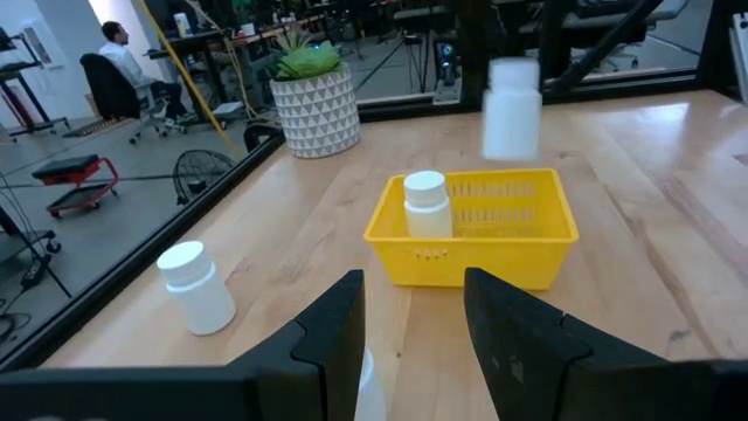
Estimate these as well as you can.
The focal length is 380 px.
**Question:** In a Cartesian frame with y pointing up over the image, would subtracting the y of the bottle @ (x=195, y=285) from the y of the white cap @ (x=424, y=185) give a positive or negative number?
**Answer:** positive

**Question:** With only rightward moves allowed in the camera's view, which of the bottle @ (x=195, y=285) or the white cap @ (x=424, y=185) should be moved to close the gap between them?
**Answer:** the bottle

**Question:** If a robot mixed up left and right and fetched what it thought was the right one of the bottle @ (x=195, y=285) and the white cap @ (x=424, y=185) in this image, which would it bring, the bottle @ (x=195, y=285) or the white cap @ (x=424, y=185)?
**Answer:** the bottle

